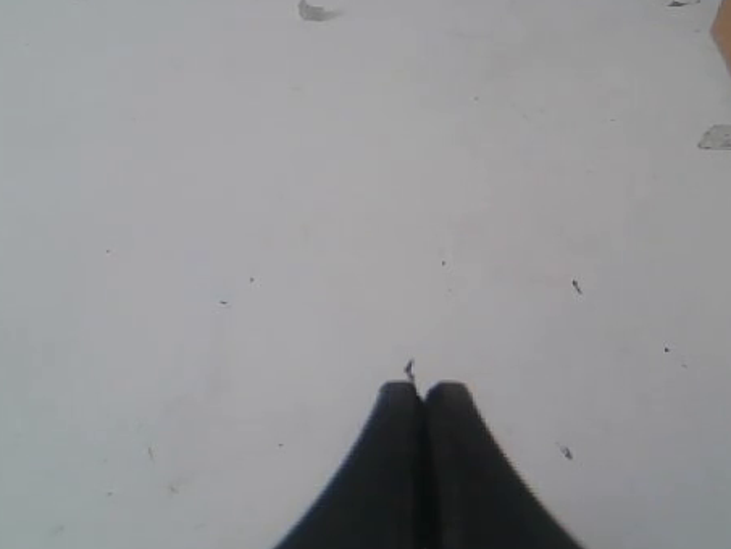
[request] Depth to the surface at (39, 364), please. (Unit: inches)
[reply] 12.2 in.
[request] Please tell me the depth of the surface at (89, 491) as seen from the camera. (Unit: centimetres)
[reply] 26.9 cm.
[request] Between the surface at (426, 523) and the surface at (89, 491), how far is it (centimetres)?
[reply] The distance is about 20.3 cm.
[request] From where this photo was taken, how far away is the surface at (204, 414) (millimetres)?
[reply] 287 mm or so.
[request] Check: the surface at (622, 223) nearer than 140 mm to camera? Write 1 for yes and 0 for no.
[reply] 0
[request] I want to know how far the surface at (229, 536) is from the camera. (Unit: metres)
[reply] Looks like 0.254 m.
